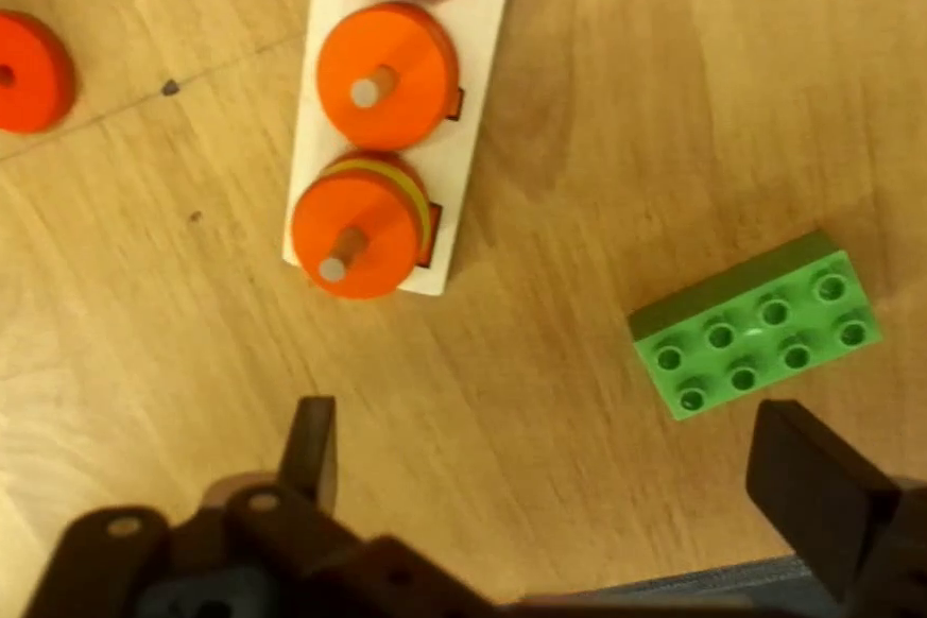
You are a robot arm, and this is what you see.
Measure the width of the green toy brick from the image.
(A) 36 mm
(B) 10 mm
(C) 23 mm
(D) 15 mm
A
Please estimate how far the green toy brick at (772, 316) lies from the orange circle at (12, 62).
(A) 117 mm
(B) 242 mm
B
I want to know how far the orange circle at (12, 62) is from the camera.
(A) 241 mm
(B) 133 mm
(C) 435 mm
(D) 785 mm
A
